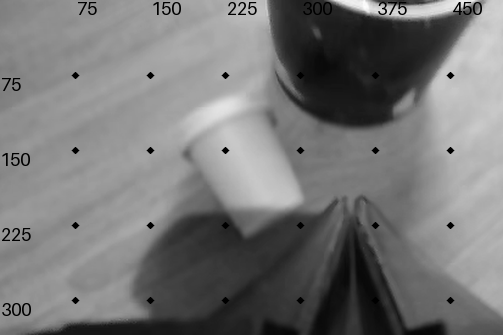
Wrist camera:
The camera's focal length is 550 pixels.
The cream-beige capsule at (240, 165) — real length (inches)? around 1.8 inches
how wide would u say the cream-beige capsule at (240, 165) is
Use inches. About 1.1 inches, judging by the image.
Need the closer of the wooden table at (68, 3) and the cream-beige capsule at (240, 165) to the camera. The cream-beige capsule is closer to the camera.
